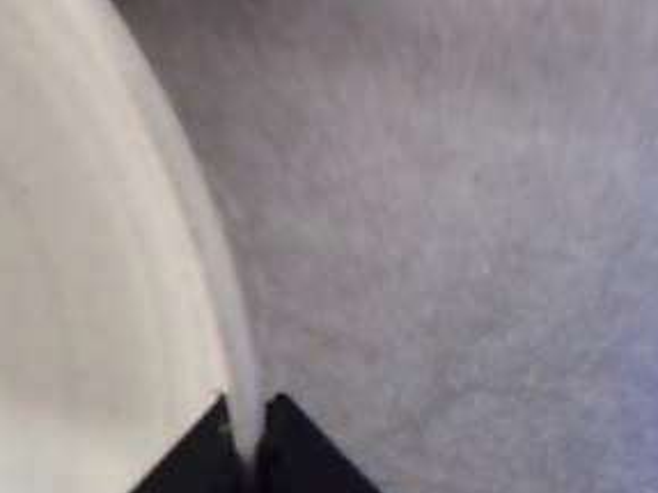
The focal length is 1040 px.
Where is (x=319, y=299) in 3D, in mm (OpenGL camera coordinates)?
(-2, -13, -262)

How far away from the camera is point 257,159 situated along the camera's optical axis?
25.9 cm

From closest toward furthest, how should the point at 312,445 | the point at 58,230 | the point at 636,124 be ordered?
the point at 312,445 < the point at 58,230 < the point at 636,124

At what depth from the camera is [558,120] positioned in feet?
0.811

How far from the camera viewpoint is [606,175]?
9.74 inches

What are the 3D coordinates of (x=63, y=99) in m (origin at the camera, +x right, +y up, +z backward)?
(-0.036, 0.020, -0.139)

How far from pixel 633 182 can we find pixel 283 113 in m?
0.084

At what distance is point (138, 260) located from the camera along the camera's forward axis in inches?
5.70

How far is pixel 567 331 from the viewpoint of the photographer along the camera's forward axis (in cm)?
25.5

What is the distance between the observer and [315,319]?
10.37 inches

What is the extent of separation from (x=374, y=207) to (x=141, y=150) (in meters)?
0.059

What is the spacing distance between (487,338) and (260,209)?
64 mm

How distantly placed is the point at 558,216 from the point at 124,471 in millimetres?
136

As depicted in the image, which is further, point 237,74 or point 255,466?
point 237,74

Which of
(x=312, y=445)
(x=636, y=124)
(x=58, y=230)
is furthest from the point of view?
(x=636, y=124)

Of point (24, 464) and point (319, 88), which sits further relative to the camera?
point (319, 88)

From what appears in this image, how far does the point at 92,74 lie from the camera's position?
0.448ft

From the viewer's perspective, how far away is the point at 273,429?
0.387ft

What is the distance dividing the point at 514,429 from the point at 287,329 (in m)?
0.061

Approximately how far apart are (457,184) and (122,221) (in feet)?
0.410

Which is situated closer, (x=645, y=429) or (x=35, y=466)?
(x=35, y=466)

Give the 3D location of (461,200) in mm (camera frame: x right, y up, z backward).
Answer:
(32, 11, -254)

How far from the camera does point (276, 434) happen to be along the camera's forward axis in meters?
0.116
